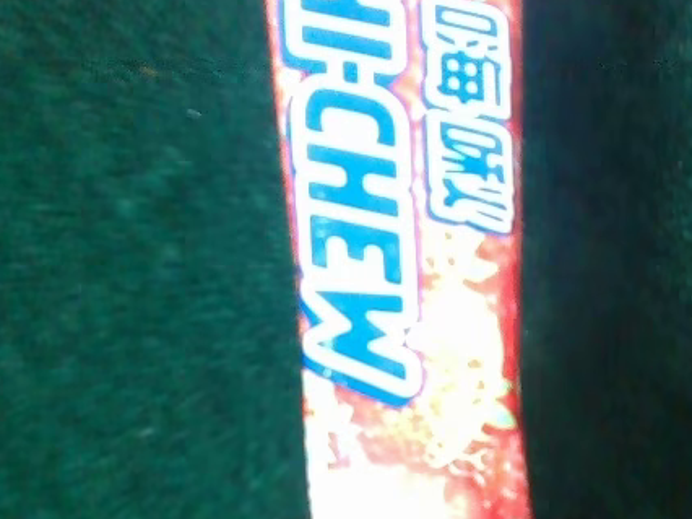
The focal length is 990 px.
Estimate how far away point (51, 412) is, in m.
0.207
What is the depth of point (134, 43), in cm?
20.0
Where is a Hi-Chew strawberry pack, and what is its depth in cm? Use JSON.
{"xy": [395, 49], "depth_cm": 10.6}
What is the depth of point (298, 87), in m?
0.107
